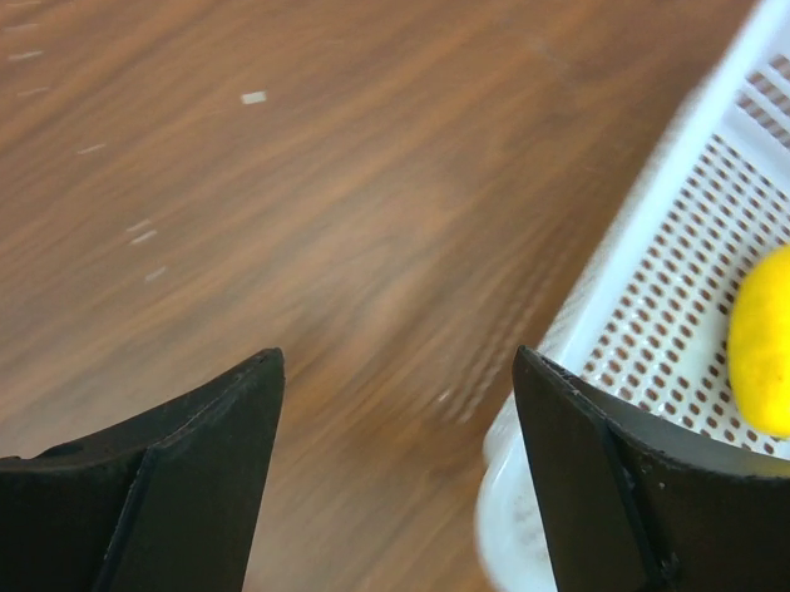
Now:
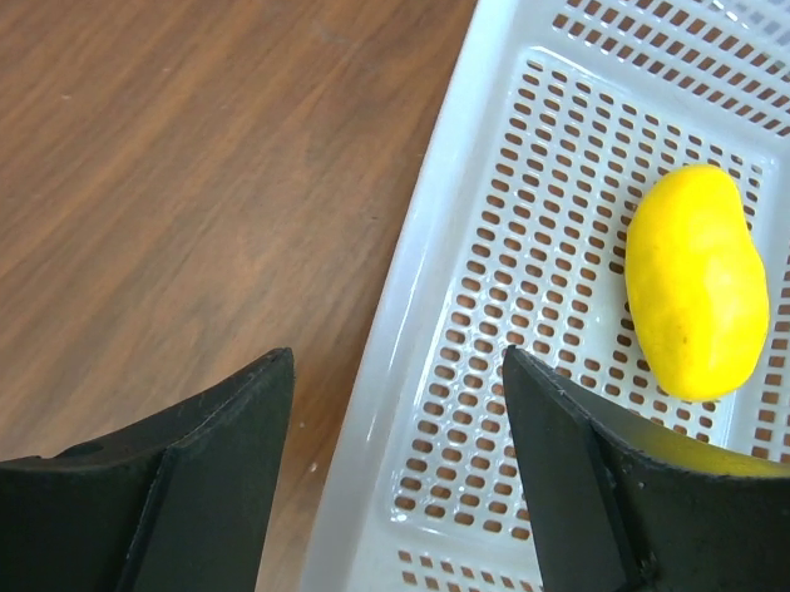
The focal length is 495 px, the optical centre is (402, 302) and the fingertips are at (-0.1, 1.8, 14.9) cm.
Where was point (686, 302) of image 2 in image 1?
[787, 347]
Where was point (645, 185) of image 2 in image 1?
[763, 248]
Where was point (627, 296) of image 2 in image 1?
[728, 335]
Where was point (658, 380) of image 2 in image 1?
[739, 408]
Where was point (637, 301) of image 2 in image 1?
[740, 339]
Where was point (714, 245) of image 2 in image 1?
out of view
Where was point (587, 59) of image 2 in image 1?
[748, 133]
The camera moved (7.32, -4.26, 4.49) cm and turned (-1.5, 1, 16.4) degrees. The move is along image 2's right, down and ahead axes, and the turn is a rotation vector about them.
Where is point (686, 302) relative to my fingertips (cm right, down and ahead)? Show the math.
Match in image 1: (787, 347)
Lens distortion: small
With the camera's turn undone = (787, 347) rotated by (1.5, -1, -16.4) degrees = (769, 226)
Disparity in x = 769 - 686 = 83 px
Pixels from centre = 769 - 402 = 367 px
Depth = (focal length * move right - pixels from centre * move ahead) / disparity = (495 * 7.32 - 367 * 4.49) / 83 = (3623.4 - 1647.83) / 83 = 1975.57 / 83 = 23.8 cm
Right of the camera ≈ 13.9 cm
Down from the camera ≈ 0.0 cm
From the fingertips = (right, down, depth) - fingertips = (13.9, 0.0, 23.8) - (-0.1, 1.8, 14.9) = (14.0, -1.8, 8.9) cm
Would closing now pinch that exact spot? no
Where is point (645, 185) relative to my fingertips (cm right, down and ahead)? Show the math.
Match in image 1: (763, 248)
Lens distortion: small
With the camera's turn undone = (763, 248) rotated by (1.5, -1, -16.4) degrees = (721, 138)
Disparity in x = 721 - 645 = 76 px
Pixels from centre = 721 - 402 = 319 px
Depth = (focal length * move right - pixels from centre * move ahead) / disparity = (495 * 7.32 - 319 * 4.49) / 76 = (3623.4 - 1432.31) / 76 = 2191.09 / 76 = 28.8 cm
Right of the camera ≈ 14.3 cm
Down from the camera ≈ -6.9 cm
From the fingertips = (right, down, depth) - fingertips = (14.3, -6.9, 28.8) - (-0.1, 1.8, 14.9) = (14.4, -8.7, 13.9) cm
Would closing now pinch that exact spot? no
